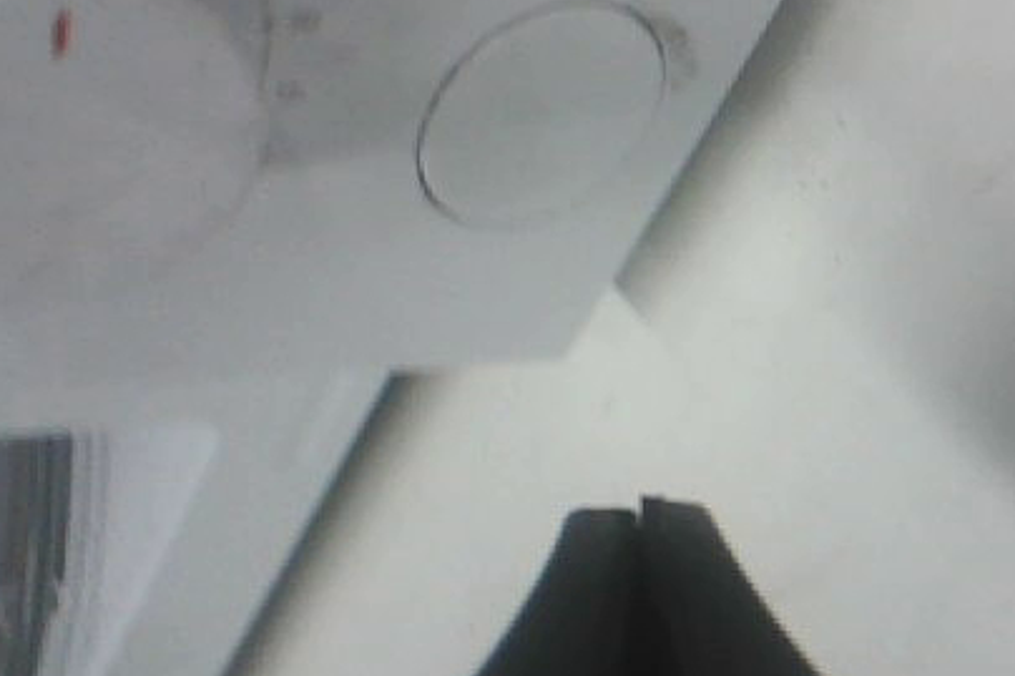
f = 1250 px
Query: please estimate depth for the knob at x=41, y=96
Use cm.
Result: 10.2 centimeters.
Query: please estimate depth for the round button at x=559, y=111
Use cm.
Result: 15.5 centimeters.
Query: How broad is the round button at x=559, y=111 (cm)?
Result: 3.5 centimeters.
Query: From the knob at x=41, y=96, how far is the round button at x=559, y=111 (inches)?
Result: 2.6 inches.
